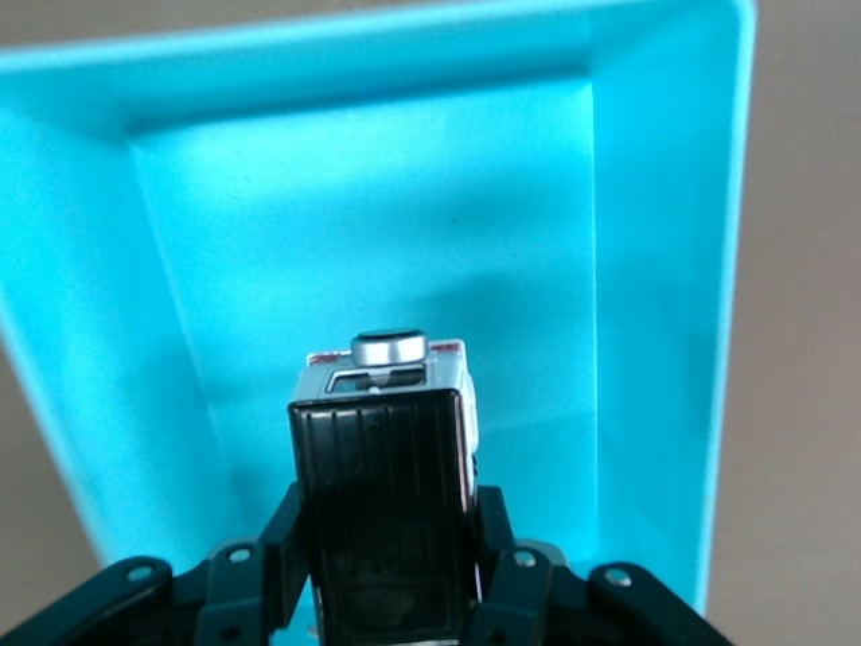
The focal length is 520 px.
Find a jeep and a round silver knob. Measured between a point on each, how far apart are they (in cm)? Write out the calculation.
Jeep: pixel (384, 504), depth ≈ 12.8 cm
Round silver knob: pixel (389, 345), depth ≈ 14.1 cm
Offset in the image plane ≈ 3.9 cm
Depth offset = 14.1 - 12.8 = 1.3 cm
Distance = sqrt(offset in the image plane^2 + depth offset^2) = sqrt(3.9^2 + 1.3^2) = 4.1 cm
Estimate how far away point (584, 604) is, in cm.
10.6
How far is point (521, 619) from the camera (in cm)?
9.0
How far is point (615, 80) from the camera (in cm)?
22.8
